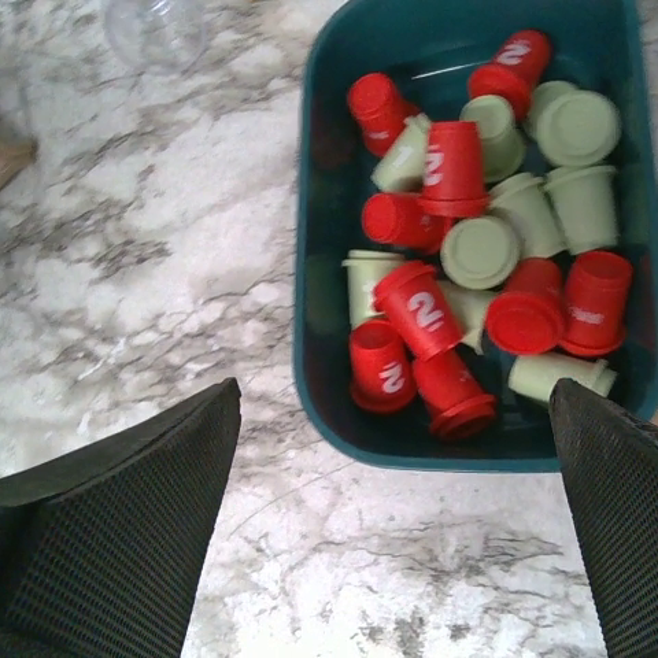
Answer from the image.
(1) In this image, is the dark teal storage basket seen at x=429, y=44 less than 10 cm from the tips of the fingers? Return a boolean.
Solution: false
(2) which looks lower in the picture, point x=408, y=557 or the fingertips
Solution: point x=408, y=557
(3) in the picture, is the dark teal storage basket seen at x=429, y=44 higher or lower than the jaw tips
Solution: higher
